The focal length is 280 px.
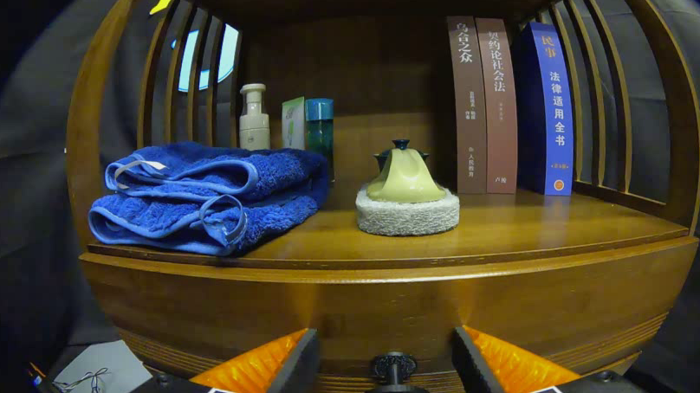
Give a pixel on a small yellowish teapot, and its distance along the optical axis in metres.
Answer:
(403, 173), 0.187 metres

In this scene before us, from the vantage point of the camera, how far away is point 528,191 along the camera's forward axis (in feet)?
0.98

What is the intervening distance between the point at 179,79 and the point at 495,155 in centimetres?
41.5

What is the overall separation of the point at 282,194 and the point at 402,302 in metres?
0.14

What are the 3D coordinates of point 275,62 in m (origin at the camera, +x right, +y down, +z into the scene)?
(-0.146, -0.288, 0.466)

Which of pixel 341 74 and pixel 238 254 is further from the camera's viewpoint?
pixel 341 74

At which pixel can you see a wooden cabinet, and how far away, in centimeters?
(390, 306), 12.0 centimeters

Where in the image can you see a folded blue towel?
(204, 196)

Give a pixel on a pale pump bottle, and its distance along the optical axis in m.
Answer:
[253, 117], 0.373 m

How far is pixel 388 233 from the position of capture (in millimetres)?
176

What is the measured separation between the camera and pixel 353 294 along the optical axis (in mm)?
121

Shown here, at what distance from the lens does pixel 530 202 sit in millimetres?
240

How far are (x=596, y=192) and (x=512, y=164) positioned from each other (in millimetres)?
120

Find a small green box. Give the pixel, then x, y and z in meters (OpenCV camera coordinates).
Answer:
(293,122), at (-0.082, -0.120, 0.384)

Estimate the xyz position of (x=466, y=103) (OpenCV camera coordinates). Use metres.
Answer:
(0.128, -0.125, 0.288)

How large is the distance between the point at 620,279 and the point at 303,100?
40.6 cm

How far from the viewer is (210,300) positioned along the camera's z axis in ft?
0.43

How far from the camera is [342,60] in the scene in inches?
17.72

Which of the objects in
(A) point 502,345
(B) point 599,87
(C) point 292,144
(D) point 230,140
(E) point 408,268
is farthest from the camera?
(D) point 230,140

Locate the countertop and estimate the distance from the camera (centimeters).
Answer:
(521, 230), 16.2 centimeters

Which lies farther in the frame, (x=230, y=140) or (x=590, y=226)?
(x=230, y=140)

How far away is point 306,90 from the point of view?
1.535 ft

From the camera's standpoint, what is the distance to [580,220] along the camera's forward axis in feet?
0.56
